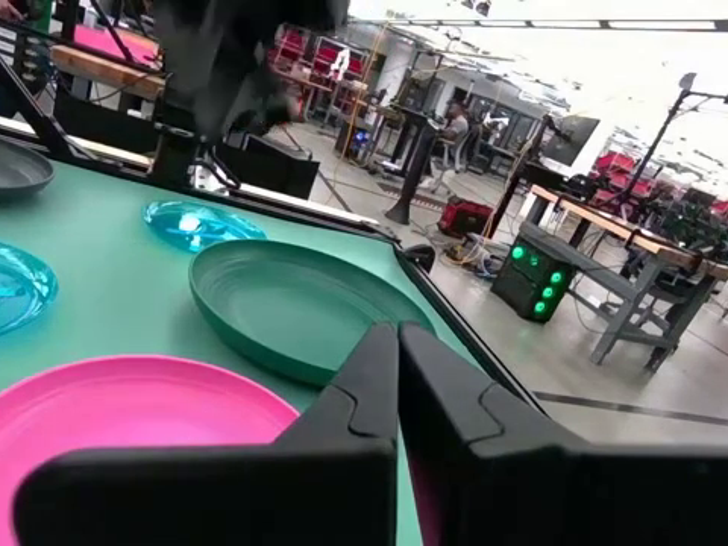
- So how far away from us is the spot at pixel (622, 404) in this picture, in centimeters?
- 293.5 cm
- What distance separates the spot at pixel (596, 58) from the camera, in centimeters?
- 470.1 cm
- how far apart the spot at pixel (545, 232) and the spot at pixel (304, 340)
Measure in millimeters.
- 3558 mm
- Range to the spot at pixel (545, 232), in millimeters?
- 3717 mm
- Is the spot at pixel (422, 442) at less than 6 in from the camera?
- yes
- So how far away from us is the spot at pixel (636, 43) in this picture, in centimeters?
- 451.2 cm
